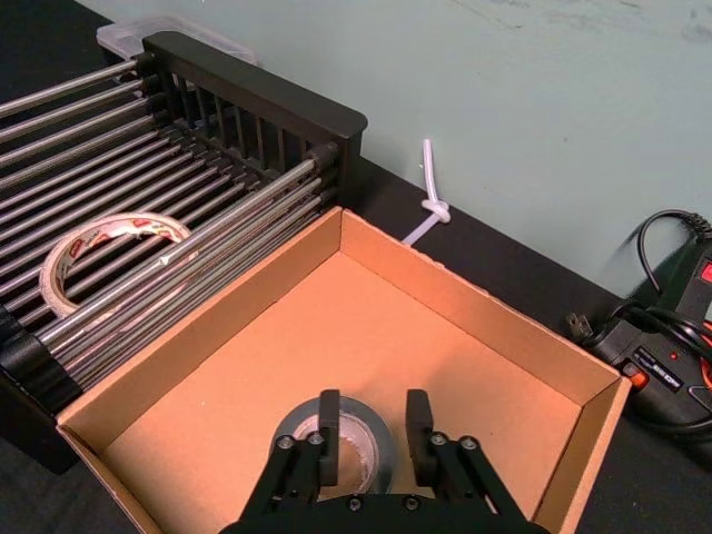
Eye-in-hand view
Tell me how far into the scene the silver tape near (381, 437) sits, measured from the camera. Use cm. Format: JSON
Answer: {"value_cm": 21.2}
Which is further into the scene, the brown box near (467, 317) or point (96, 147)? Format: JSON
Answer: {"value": "point (96, 147)"}
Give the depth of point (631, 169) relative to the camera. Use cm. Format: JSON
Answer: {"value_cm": 27.2}
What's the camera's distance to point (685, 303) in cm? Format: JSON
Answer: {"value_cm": 23.6}
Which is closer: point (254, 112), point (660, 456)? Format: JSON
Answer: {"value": "point (660, 456)"}
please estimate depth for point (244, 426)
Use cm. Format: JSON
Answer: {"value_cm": 23.4}
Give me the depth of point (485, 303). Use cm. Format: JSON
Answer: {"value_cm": 26.0}
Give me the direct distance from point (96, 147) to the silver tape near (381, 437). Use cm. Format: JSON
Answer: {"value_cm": 32.5}
